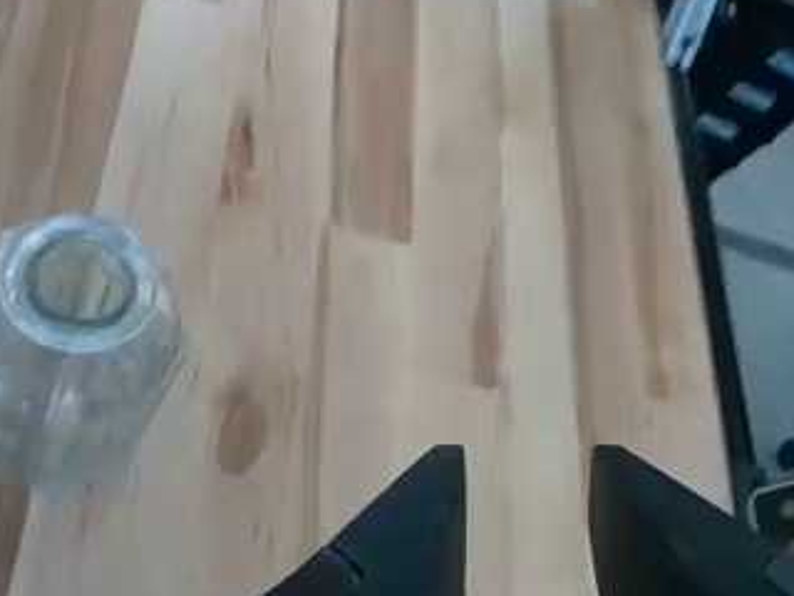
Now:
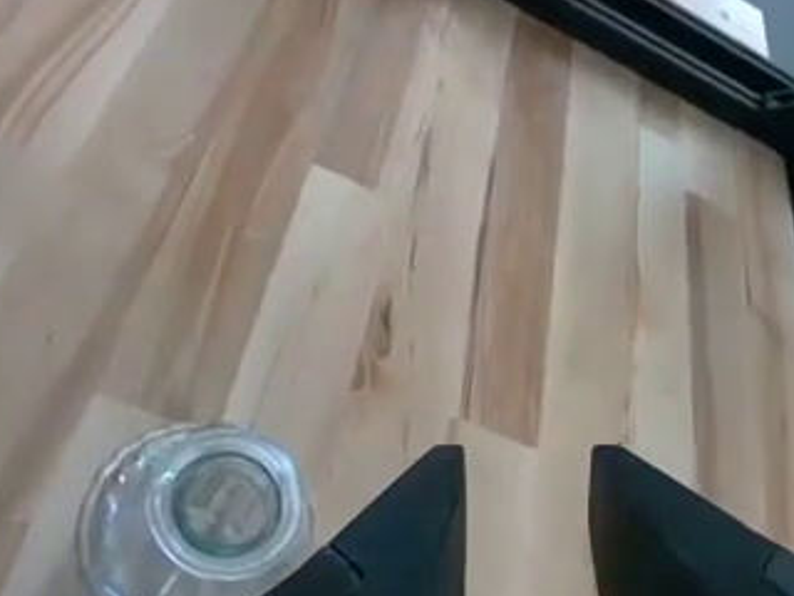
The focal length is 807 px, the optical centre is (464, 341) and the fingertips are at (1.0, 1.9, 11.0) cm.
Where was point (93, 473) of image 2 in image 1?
out of view
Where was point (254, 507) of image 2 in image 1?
[111, 286]
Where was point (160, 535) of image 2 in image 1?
[18, 318]
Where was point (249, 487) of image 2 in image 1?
[102, 268]
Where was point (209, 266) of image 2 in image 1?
[54, 91]
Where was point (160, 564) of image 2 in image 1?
[26, 347]
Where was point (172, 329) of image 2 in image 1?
[23, 156]
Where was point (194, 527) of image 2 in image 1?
[53, 305]
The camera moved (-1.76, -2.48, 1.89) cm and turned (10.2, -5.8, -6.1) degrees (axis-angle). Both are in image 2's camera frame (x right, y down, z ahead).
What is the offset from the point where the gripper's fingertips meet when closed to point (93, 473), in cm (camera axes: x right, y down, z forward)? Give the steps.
In image 1: out of view, so can't triangulate
Depth ≈ 26.6 cm
Right of the camera = (x − centre x) × depth ÷ focal length = (93 − 464) × 26.6 ÷ 807 = -12.2 cm
Down from the camera = (y − centre y) × depth ÷ focal length = (473 − 341) × 26.6 ÷ 807 = 4.4 cm
From the fingertips = (right, down, depth) − fingertips = (-12.2, 4.4, 26.6) − (1.0, 1.9, 11.0) = (-13.2, 2.5, 15.6) cm
Between the fingers? no
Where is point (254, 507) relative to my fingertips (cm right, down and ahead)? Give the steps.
In image 1: (111, 286)
Lens distortion: small
Corrected for the turn = (111, 286) rotated by (-10.2, 5.8, 6.1) degrees = (205, 398)
Disparity in y = 398 − 507 = -109 px
Pixels from centre = 398 − 341 = 57 px
Depth = (focal length × move down − pixels from centre × move ahead) ÷ disparity = (807 × (-2.48) − 57 × 1.89) ÷ (-109) = (-2001.36 − 107.73) ÷ (-109) = -2109.09 ÷ (-109) = 19.3 cm
Right of the camera = (x − centre x) × depth ÷ focal length = (254 − 464) × 19.3 ÷ 807 = -5.0 cm
Down from the camera = (y − centre y) × depth ÷ focal length = (507 − 341) × 19.3 ÷ 807 = 4.0 cm
From the fingertips = (right, down, depth) − fingertips = (-5.0, 4.0, 19.3) − (1.0, 1.9, 11.0) = (-6.0, 2.1, 8.3) cm
Between the fingers? no
